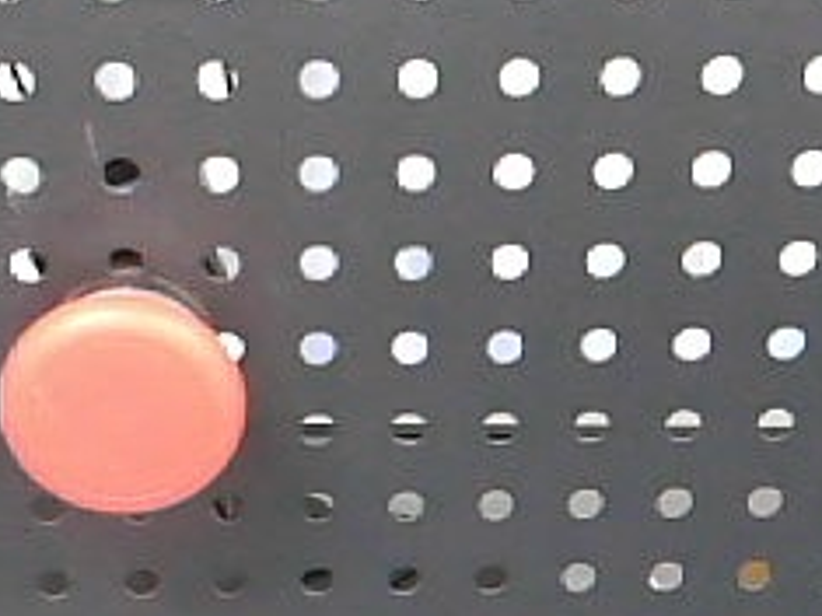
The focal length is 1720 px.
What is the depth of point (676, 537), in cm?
30.6
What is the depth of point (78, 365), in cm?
26.4
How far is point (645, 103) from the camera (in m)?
0.27
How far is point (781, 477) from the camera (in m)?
0.30
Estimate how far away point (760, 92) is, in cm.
27.1
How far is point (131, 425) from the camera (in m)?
0.27
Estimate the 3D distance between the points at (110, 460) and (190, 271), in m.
0.03
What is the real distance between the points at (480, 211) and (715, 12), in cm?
4.8
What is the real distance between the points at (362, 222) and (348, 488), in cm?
5.0
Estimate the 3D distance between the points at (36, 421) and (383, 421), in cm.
6.1
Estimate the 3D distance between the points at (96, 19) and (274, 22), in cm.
2.7
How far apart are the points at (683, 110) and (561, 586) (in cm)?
9.1
